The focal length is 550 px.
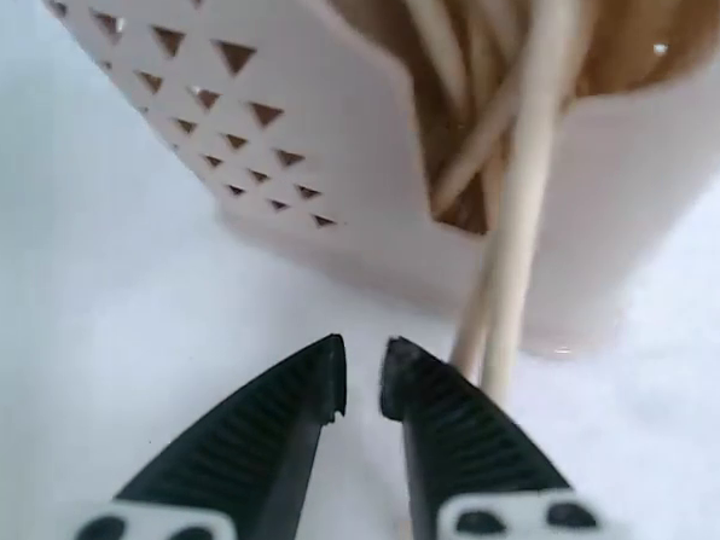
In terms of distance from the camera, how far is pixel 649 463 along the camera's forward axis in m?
0.160

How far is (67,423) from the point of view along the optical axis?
0.194 metres

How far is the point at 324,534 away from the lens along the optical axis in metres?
0.168

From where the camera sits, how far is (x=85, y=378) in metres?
0.198

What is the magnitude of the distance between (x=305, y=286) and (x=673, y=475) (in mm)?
127

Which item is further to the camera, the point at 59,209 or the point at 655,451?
the point at 59,209

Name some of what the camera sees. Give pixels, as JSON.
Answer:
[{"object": "basket wall", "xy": [341, 161]}]

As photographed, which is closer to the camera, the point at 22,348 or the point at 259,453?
the point at 259,453

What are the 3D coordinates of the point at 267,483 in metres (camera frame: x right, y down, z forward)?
(-0.014, 0.034, 0.087)

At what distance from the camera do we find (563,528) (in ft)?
0.247

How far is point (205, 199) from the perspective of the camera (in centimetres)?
22.0

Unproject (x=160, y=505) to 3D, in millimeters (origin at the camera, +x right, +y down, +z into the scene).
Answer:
(-29, 34, 80)

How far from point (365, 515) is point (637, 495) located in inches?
3.08

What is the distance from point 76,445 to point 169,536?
0.140 meters

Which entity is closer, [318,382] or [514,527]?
[514,527]

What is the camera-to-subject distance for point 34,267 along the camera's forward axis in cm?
22.0

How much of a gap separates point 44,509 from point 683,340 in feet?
0.696

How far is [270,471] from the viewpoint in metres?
0.090
